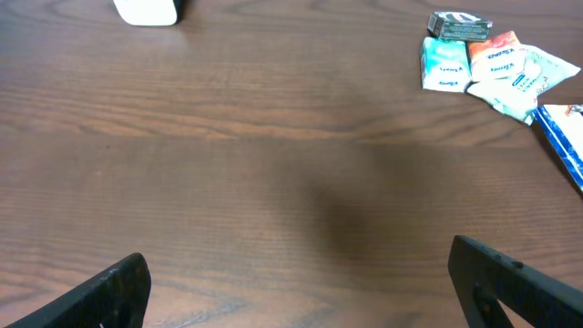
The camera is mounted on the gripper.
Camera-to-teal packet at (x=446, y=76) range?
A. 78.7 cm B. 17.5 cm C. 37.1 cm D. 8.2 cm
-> C
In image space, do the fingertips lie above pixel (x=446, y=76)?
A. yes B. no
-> B
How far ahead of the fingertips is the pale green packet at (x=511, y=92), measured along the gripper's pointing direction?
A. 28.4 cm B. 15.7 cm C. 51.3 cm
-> A
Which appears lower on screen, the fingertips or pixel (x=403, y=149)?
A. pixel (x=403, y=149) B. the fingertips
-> B
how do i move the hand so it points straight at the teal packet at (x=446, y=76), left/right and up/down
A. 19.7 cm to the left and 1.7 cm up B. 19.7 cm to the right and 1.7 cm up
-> B
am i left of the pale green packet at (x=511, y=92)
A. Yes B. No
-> A
